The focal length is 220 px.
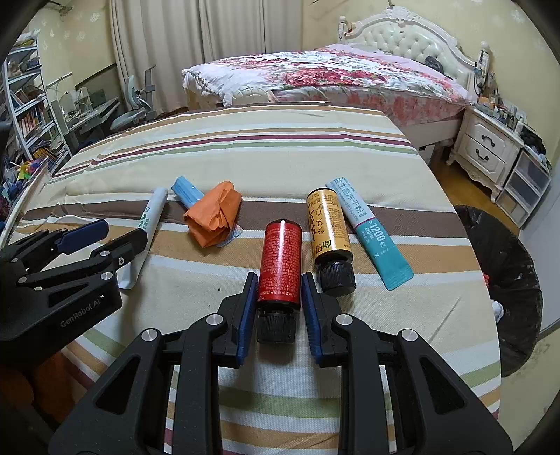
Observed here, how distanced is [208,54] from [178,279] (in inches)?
111.73

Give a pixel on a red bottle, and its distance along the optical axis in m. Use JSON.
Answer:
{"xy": [280, 266], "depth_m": 0.112}

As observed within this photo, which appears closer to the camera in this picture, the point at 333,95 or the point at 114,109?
the point at 333,95

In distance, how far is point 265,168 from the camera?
0.21 meters

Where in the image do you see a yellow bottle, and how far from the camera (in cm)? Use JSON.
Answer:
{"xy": [327, 227], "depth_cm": 12.6}

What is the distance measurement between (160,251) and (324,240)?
12.1cm

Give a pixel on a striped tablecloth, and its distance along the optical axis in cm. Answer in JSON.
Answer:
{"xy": [245, 154], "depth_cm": 22.7}

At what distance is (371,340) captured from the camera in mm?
63

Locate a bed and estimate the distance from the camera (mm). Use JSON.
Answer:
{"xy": [315, 70], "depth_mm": 604}

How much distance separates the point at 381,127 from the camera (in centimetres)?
26.3

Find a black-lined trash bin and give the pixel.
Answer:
(504, 280)

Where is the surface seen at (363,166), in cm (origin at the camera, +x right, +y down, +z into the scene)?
(8.2, -5.9, 19.9)

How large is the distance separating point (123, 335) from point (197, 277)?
0.07 m

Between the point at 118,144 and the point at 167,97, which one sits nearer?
the point at 118,144

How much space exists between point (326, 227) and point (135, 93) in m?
2.34

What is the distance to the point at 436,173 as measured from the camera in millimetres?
1226

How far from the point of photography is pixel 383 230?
0.14m

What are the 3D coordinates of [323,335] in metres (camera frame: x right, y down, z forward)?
(0.016, 0.040, 0.071)

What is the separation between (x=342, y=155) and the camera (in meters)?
0.21

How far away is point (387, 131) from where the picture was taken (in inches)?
10.00

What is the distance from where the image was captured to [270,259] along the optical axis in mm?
116

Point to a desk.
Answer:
(93,115)

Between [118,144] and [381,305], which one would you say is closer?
[381,305]
